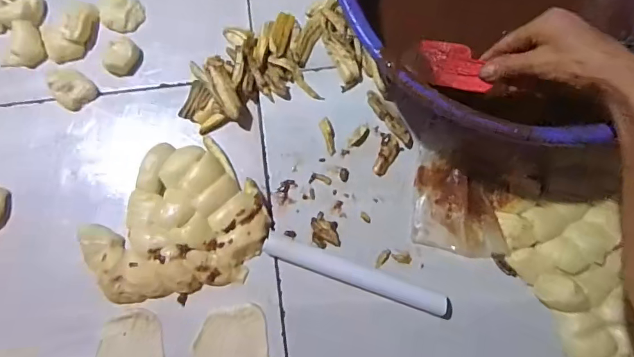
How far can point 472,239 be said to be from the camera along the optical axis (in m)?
0.517

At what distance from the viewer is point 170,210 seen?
1.662 feet

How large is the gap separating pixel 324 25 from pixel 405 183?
0.232 m

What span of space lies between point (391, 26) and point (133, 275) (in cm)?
47.2

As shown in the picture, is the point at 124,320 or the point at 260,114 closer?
the point at 124,320

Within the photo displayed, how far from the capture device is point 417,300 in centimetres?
50.0

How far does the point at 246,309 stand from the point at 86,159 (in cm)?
27.3

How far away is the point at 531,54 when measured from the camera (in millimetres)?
414

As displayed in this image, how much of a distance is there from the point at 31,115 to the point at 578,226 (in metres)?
0.677

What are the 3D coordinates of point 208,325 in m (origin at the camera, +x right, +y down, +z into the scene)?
(-0.123, 0.167, 0.498)

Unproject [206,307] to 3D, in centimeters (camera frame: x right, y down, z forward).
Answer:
(-12.6, 14.8, 50.2)

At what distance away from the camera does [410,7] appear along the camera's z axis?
2.036ft

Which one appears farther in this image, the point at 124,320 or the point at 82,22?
the point at 82,22

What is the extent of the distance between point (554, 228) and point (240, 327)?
38.2cm

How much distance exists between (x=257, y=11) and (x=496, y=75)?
0.322 m

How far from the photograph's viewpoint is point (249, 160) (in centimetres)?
54.1

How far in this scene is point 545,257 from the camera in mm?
495

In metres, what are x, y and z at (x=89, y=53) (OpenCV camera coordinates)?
(-0.300, -0.164, 0.576)

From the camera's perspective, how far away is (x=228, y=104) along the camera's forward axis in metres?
0.533

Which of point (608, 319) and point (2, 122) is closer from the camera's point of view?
point (608, 319)

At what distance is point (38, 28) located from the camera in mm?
569
